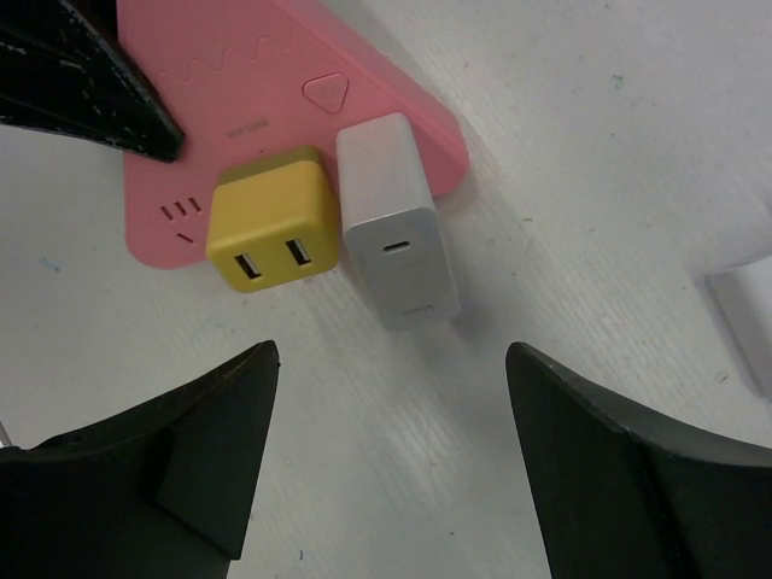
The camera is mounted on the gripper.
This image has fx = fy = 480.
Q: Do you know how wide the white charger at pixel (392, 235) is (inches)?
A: 1.1 inches
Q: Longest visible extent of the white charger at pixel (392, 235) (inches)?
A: 2.8 inches
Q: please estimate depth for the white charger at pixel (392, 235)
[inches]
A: 5.4 inches
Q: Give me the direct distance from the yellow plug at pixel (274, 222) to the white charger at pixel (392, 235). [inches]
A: 1.5 inches
